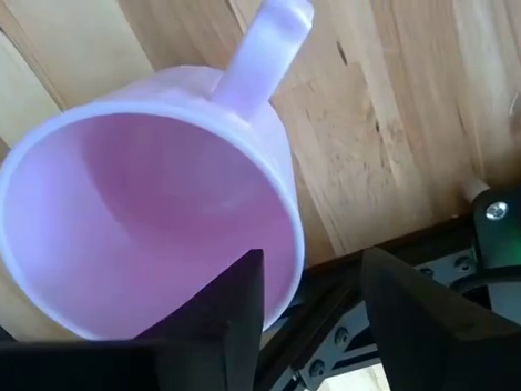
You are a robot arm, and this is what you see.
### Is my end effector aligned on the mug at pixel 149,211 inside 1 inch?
no

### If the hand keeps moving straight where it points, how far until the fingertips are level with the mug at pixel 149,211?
roughly 0.063 meters

